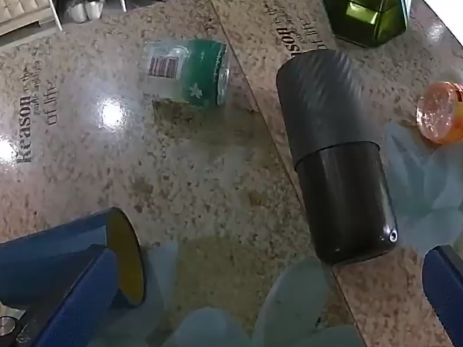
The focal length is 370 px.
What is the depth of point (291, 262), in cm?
29.7
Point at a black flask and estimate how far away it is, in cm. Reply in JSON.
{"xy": [331, 153], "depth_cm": 27.7}
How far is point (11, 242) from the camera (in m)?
0.220
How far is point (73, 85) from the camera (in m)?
0.358
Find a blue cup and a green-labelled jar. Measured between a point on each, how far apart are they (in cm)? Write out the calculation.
Blue cup: at (46, 261), depth ≈ 20.8 cm
Green-labelled jar: at (189, 70), depth ≈ 31.2 cm
Offset in the image plane ≈ 16.9 cm
Depth offset = 31.2 - 20.8 = 10.4 cm
Distance = √(offset in the image plane² + depth offset²) = √(16.9² + 10.4²) = 19.8 cm
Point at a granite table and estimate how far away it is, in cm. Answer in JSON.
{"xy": [224, 201], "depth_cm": 31.7}
